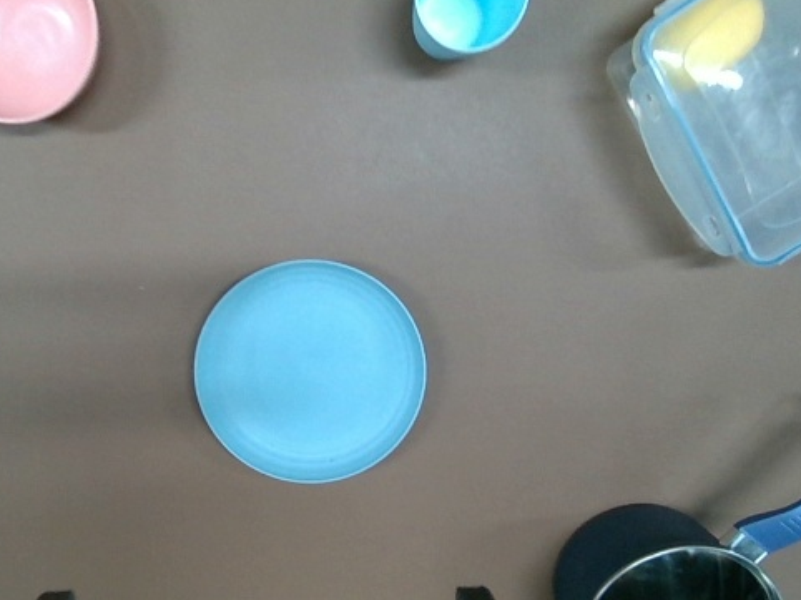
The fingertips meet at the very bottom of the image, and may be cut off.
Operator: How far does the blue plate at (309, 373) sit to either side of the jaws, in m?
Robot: 0.013 meters to the right
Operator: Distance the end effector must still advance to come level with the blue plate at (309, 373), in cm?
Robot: Approx. 41.4 centimeters
